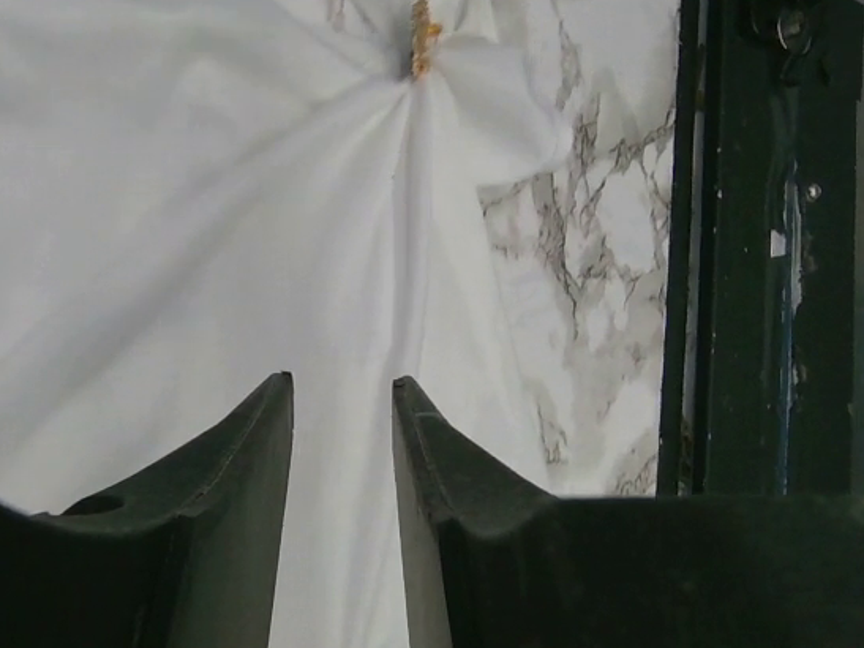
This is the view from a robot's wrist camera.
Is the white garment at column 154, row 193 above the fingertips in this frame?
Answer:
yes
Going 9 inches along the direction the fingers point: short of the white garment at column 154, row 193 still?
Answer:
no
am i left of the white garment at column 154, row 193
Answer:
no
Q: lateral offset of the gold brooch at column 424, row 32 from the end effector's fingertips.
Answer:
1.2 inches to the right
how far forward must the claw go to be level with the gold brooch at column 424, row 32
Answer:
6.8 inches
